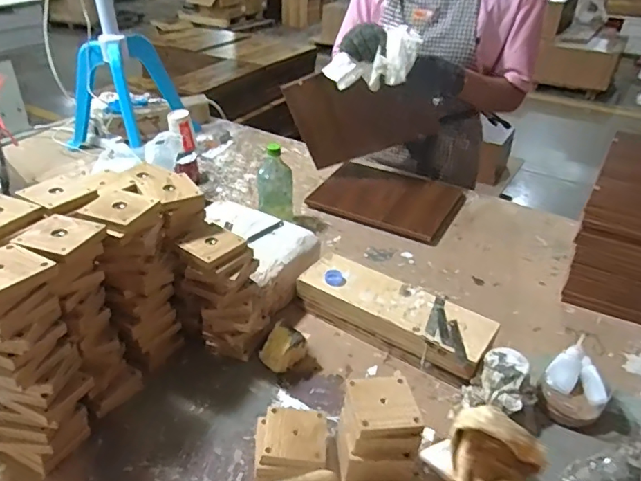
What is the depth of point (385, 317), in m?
0.847
